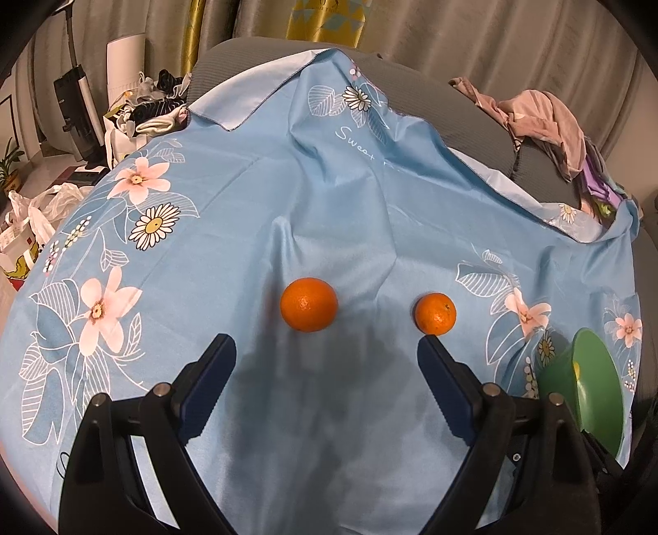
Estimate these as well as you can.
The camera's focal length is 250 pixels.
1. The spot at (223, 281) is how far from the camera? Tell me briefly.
Roughly 21.7 cm from the viewpoint.
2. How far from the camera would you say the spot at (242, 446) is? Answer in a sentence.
I'd say 13.6 cm.
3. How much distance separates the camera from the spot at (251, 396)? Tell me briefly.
Close to 16.3 cm.
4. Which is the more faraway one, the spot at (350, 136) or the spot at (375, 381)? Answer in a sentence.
My answer is the spot at (350, 136).
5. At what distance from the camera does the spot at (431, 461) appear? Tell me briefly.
Approximately 15.2 cm.
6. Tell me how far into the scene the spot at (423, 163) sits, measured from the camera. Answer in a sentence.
It's roughly 43.3 cm from the lens.
